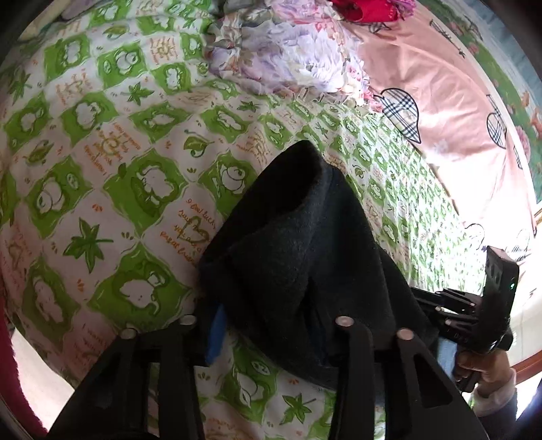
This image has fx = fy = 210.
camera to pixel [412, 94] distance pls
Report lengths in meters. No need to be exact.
Roughly 0.37 meters.
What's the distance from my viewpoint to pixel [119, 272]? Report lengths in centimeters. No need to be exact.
Roughly 8 centimeters.
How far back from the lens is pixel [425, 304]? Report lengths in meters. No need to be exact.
Roughly 0.19 meters.
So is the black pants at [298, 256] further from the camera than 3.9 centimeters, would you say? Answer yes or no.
Yes.
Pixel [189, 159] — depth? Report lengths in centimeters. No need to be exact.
Roughly 13 centimeters.
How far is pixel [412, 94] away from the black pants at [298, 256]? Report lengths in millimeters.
Roughly 599 millimeters.
